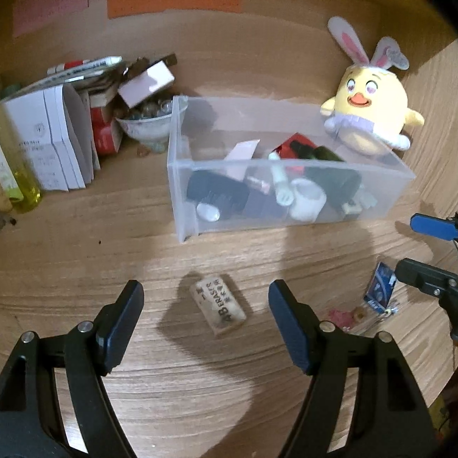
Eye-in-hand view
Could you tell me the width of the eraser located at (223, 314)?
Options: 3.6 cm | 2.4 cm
2.4 cm
